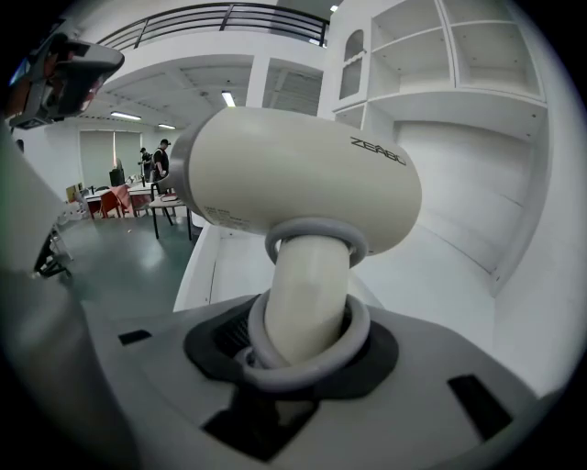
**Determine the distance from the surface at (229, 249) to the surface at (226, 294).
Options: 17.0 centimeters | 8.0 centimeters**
17.0 centimeters

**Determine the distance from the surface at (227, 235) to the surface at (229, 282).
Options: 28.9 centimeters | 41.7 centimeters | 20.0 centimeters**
20.0 centimeters

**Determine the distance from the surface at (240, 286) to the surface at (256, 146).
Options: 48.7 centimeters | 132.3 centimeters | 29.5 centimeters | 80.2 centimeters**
29.5 centimeters

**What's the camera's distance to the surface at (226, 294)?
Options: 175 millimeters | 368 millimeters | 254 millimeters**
254 millimeters

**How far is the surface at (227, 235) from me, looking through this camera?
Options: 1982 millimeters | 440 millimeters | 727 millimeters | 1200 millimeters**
440 millimeters

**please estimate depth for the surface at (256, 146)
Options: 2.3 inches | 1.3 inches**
2.3 inches

